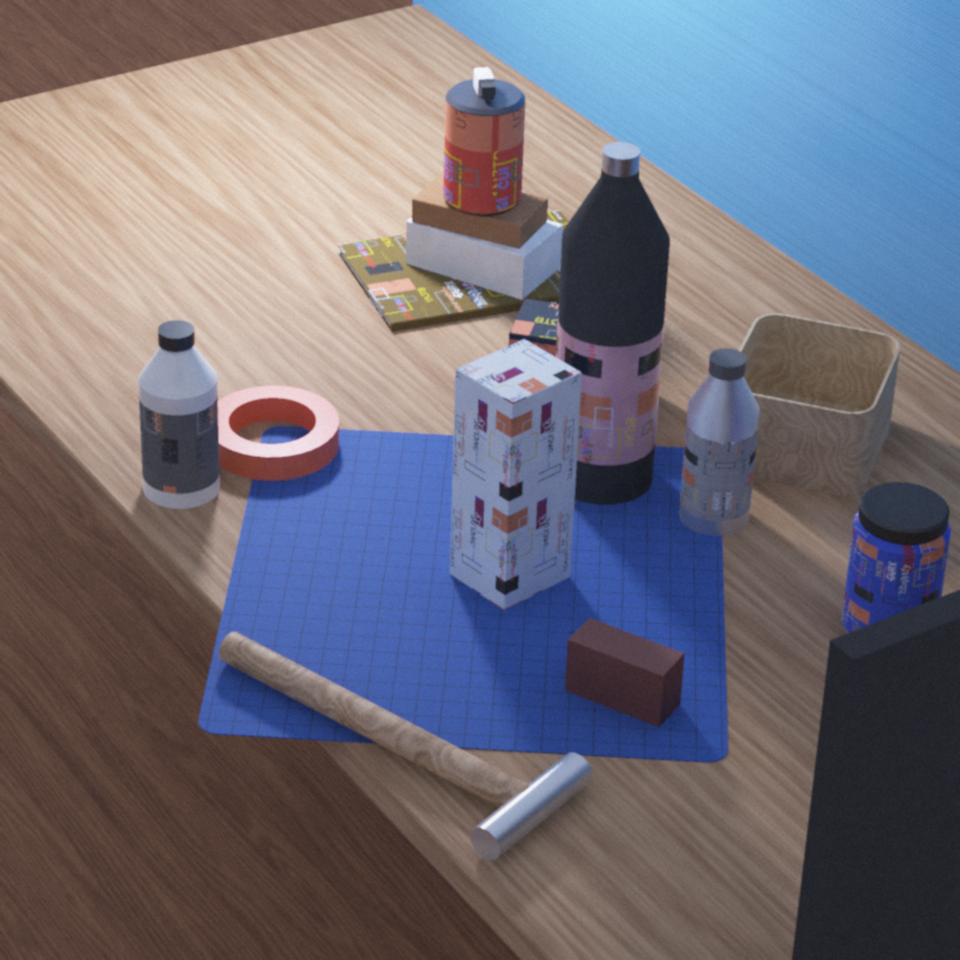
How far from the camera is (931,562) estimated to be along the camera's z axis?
219.6 cm

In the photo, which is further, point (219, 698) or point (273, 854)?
point (273, 854)

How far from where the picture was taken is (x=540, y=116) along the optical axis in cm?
302.3

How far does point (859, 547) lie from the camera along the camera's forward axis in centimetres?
220.7

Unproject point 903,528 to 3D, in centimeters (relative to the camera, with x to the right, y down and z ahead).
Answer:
(32.4, 3.7, 217.9)

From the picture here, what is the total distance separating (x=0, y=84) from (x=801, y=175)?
2030mm

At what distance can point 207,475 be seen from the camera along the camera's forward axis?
2380 mm

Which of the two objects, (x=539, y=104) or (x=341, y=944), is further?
(x=539, y=104)

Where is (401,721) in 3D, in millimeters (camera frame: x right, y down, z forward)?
(-58, 179, 2111)

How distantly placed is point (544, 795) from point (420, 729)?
0.116 metres

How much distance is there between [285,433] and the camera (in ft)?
8.153

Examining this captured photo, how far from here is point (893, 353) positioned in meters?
2.492

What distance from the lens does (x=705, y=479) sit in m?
2.344

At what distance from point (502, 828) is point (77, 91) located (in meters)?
1.300

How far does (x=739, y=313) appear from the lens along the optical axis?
2685mm

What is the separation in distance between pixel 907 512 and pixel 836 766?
2.206ft

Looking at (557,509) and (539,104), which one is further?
(539,104)
